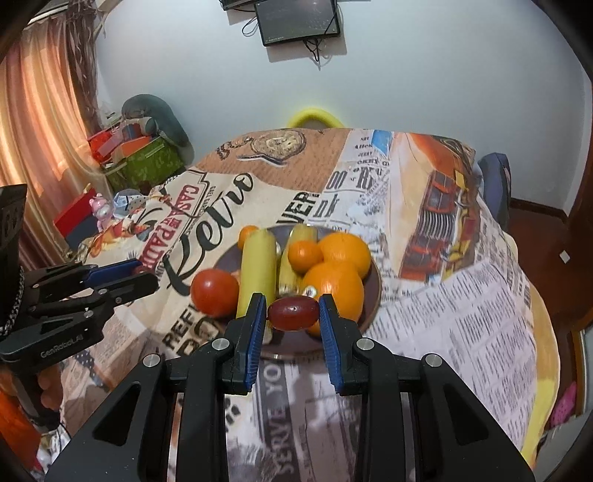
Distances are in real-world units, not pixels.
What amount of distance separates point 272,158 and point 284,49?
916 mm

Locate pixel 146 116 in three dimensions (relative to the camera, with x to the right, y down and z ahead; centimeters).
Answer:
(-94.6, -85.2, 112.4)

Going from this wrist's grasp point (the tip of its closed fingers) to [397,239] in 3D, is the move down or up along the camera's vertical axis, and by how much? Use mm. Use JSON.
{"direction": "up", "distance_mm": 44}

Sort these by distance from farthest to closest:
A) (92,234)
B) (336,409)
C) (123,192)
(92,234)
(123,192)
(336,409)

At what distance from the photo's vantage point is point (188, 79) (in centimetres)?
106.6

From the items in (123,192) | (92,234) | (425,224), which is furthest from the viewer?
(92,234)

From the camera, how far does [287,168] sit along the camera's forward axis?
1.483ft

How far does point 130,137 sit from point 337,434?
1.667m

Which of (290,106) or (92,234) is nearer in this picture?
(92,234)

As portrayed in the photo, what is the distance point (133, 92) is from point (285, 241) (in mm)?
1869

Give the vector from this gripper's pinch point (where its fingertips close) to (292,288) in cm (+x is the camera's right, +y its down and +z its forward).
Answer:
(0.2, 0.5, 9.0)

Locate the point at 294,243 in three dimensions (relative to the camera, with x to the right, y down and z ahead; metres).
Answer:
(0.005, -0.002, 0.226)

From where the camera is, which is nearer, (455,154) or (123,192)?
(455,154)

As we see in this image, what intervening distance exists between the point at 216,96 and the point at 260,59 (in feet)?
1.198

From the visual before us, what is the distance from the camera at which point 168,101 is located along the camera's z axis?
3.909ft

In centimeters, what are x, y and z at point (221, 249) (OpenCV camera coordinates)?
(-10.1, 0.5, 32.9)

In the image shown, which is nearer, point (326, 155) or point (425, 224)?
point (425, 224)

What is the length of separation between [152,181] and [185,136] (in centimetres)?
38.3

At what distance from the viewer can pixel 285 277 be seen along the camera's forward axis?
0.226m

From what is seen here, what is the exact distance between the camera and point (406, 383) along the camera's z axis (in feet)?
0.200

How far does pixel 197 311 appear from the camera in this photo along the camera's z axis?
0.252m

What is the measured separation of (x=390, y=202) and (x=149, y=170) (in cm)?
145.8

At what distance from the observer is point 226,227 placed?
367 mm

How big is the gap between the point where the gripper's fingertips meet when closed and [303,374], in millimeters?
96

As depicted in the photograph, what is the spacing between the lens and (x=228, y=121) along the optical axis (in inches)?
48.90

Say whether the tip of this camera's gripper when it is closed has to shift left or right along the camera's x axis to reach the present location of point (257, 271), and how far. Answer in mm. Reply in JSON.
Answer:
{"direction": "left", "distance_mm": 31}

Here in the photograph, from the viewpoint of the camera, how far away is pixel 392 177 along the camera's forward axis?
1.181 ft
